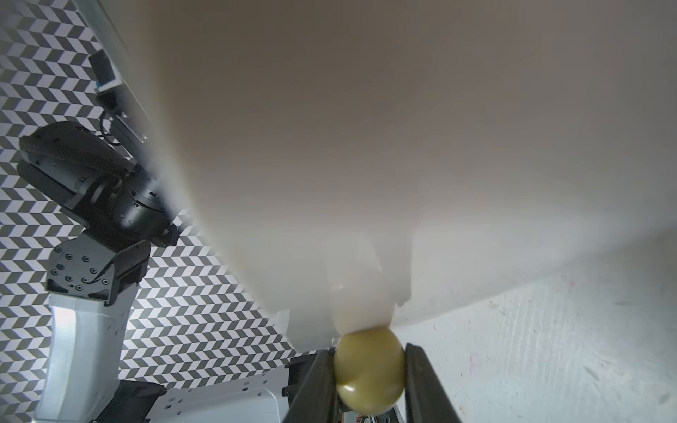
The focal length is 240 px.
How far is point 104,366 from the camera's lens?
301 millimetres

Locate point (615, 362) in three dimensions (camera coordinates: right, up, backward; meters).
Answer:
(0.106, -0.054, -0.092)

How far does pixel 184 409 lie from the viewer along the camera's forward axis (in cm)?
34.1

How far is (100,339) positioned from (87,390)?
6.3 centimetres

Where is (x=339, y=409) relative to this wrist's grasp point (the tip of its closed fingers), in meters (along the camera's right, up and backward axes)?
(-0.007, -0.011, 0.013)

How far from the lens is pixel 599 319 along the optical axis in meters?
0.10

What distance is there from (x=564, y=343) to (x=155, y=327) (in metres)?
0.79

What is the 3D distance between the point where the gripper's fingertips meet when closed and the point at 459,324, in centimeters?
11.7

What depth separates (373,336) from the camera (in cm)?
8.8

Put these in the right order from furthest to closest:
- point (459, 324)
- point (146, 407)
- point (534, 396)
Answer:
point (146, 407) > point (459, 324) > point (534, 396)

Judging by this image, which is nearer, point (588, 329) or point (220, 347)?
point (588, 329)

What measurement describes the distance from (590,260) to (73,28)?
2.905 feet

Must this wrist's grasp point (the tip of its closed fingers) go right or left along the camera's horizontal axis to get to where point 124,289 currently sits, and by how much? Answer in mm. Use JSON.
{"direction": "left", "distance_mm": 283}

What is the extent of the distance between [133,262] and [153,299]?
38.2 cm

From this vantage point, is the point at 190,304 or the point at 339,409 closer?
the point at 339,409

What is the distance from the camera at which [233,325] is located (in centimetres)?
65.3

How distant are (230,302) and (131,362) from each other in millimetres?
262

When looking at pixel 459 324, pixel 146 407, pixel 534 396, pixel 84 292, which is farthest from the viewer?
pixel 146 407

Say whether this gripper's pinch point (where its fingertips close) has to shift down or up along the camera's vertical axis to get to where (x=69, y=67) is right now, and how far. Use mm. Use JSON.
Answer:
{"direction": "up", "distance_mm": 353}

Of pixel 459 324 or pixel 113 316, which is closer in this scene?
pixel 459 324

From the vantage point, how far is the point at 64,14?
50.2 cm

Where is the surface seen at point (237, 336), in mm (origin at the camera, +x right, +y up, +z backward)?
(-297, -314, -661)

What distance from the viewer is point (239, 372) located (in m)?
0.68

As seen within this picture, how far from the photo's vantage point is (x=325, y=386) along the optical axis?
0.227ft

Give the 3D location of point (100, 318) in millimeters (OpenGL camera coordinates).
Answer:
(-289, -113, -280)

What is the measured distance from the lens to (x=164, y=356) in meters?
0.61

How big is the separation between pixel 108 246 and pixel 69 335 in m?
0.11
